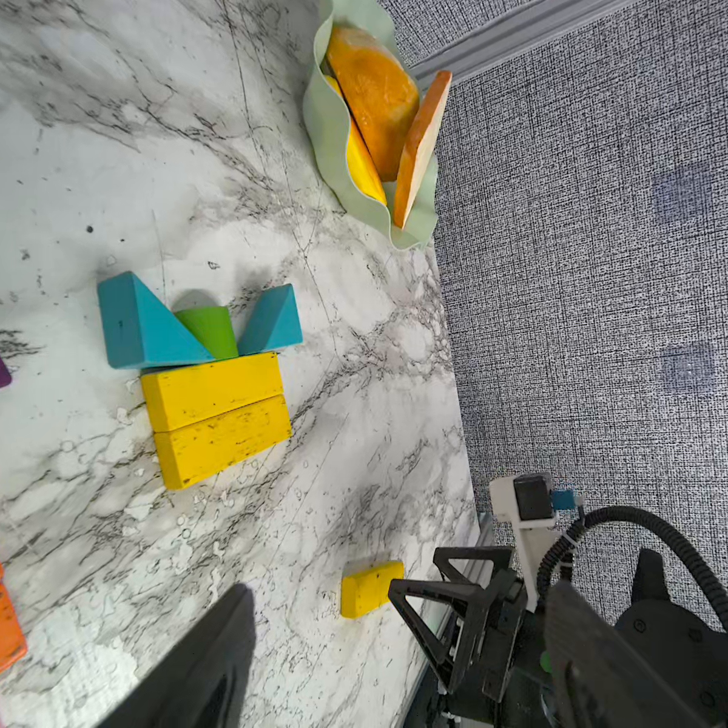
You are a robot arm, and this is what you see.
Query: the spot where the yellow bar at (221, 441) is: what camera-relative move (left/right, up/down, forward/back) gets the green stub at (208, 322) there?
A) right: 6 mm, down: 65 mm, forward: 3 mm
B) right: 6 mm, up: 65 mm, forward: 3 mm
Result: A
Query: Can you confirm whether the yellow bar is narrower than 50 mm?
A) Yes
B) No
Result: A
